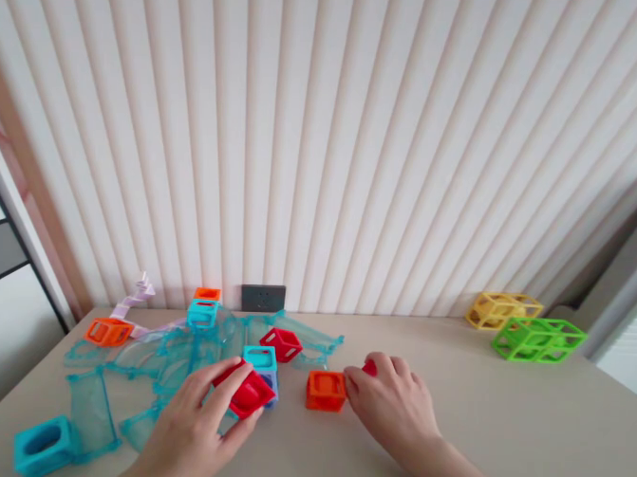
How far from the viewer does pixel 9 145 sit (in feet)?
1.202

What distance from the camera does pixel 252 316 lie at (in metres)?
0.556

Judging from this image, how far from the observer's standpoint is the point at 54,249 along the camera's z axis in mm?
473

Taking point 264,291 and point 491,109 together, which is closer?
point 491,109

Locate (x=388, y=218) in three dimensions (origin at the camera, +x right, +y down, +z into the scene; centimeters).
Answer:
(11.4, -4.3, 52.7)

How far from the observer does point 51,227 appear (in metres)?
0.450

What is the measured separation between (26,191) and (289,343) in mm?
536

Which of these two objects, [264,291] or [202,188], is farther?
[264,291]

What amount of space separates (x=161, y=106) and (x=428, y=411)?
0.600m

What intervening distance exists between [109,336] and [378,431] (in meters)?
0.427

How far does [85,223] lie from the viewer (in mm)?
453

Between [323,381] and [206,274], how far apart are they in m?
0.314

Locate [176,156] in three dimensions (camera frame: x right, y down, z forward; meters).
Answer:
(-0.209, -0.161, 0.413)

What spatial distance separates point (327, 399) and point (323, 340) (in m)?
0.140

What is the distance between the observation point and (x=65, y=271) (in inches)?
19.81

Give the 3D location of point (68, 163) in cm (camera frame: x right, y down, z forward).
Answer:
(-37.7, -15.3, 39.6)

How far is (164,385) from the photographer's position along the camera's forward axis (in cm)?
37.1

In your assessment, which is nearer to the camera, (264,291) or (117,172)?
(117,172)

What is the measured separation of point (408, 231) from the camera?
54.9 cm

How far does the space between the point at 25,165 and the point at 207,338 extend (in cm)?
46.2

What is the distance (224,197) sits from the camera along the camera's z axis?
0.463 meters
